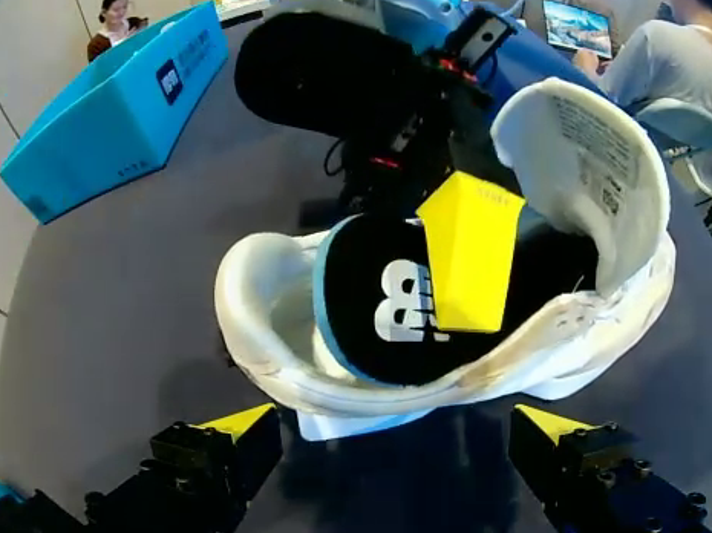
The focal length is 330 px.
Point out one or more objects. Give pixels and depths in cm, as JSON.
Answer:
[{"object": "black insole", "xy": [383, 296], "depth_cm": 9.8}]

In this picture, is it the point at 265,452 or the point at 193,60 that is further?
the point at 193,60

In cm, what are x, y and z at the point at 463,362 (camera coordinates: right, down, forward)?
(3.4, 3.1, 9.8)

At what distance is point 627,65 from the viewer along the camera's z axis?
0.465 m

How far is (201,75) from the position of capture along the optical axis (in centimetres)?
41.2

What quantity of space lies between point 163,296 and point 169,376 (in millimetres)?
70

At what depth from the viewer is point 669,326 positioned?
17.1 cm

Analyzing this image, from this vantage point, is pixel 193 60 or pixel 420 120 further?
pixel 193 60

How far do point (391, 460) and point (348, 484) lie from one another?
30 mm

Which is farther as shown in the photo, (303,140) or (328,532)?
(303,140)

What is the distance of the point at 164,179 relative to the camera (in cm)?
32.0

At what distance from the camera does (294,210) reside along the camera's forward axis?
10.46 inches

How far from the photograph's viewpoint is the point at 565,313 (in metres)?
0.088

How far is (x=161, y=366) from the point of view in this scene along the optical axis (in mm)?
207

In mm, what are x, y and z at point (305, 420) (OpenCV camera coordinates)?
(-28, 78, 152)

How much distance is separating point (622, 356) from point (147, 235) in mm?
429

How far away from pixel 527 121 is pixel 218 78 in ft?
1.783

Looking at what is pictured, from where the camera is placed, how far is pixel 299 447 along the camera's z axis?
6.74 inches
